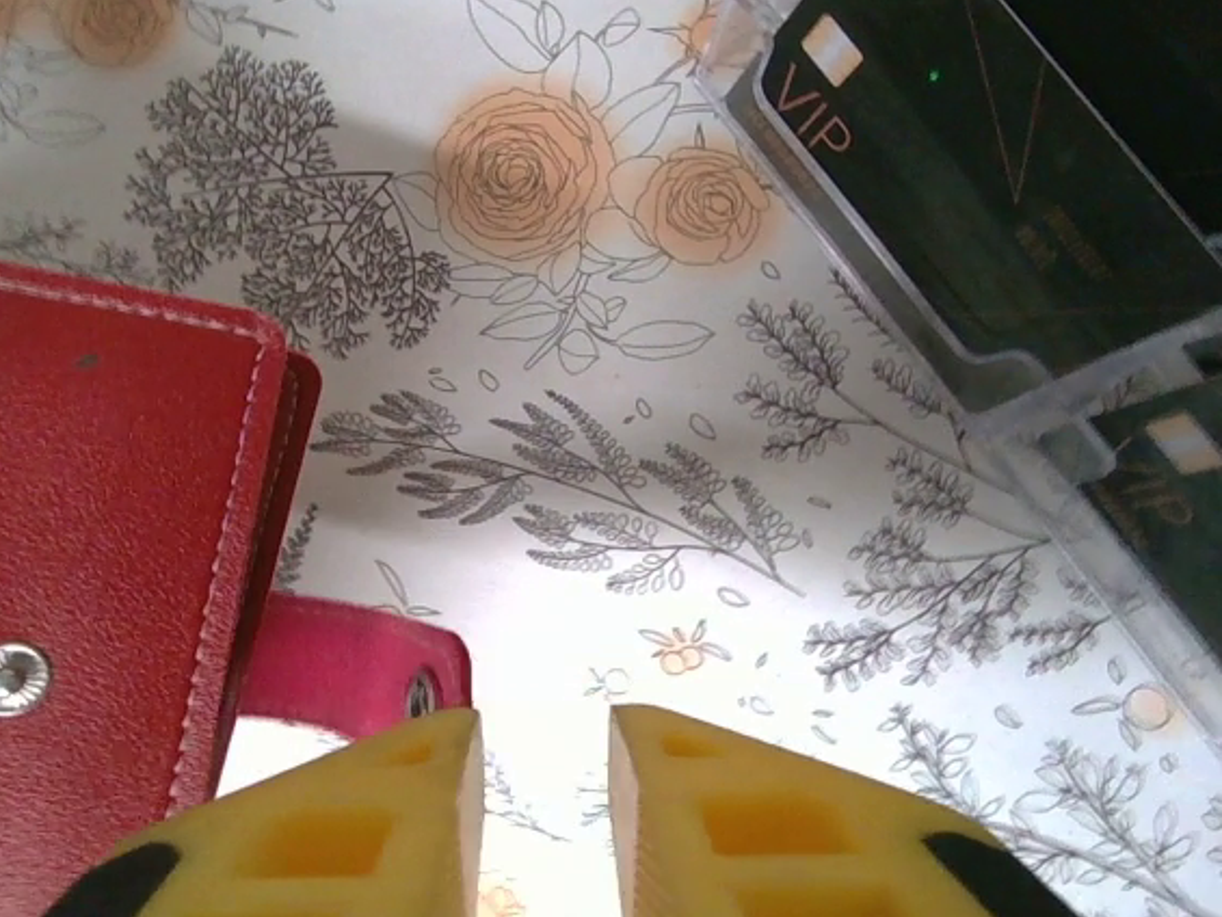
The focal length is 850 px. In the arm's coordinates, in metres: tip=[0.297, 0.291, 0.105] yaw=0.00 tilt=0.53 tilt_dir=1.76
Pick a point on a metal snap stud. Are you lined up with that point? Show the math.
Metal snap stud: pixel (7, 678)
Where the gripper would land: (587, 621)
Error right in the picture: about -0.064 m
Error up in the picture: about 0.007 m (as if seen from straight overhead; perspective puts the point's pixel below the landing spot)
Picture right, in the arm's axes = (cos(yaw), sin(yaw)) = (cos(0.00), sin(0.00)) = (1.000, 0.000)
Picture up, in the arm's axes = (-sin(yaw), cos(yaw)) = (0.000, 1.000)
Move = error right * picture right + error up * picture up = -0.064 * (1.000, 0.000) + 0.007 * (0.000, 1.000) = (-0.064, 0.007) m
Target = tip + move = (0.297, 0.291) + (-0.064, 0.007) = (0.233, 0.298) m
Length of the move = sqrt((-0.064)^2 + 0.007^2) = 0.064 m
Lined up (within 0.02 m)? 0.064 >= 0.02, so no
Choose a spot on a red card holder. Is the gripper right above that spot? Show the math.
Red card holder: pixel (70, 450)
Where the gripper would land: (587, 621)
Error right in the picture: about -0.059 m
Error up in the picture: about 0.034 m
Picture right, in the arm's axes = (cos(yaw), sin(yaw)) = (cos(0.00), sin(0.00)) = (1.000, 0.000)
Picture up, in the arm's axes = (-sin(yaw), cos(yaw)) = (0.000, 1.000)
Move = error right * picture right + error up * picture up = -0.059 * (1.000, 0.000) + 0.034 * (0.000, 1.000) = (-0.059, 0.034) m
Target = tip + move = (0.297, 0.291) + (-0.059, 0.034) = (0.238, 0.325) m
Length of the move = sqrt((-0.059)^2 + 0.034^2) = 0.068 m
Lined up (within 0.02 m)? 0.068 >= 0.02, so no
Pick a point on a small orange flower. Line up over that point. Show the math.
Small orange flower: pixel (682, 652)
Where the gripper would land: (587, 621)
Error right in the picture: about 0.020 m
Error up in the picture: about -0.007 m
Picture right, in the arm's axes = (cos(yaw), sin(yaw)) = (cos(0.00), sin(0.00)) = (1.000, 0.000)
Picture up, in the arm's axes = (-sin(yaw), cos(yaw)) = (0.000, 1.000)
Move = error right * picture right + error up * picture up = 0.020 * (1.000, 0.000) + (-0.007) * (0.000, 1.000) = (0.020, -0.007) m
Target = tip + move = (0.297, 0.291) + (0.020, -0.007) = (0.317, 0.284) m
Length of the move = sqrt(0.020^2 + (-0.007)^2) = 0.021 m
Lined up already (within 0.02 m)? 0.021 >= 0.02, so no
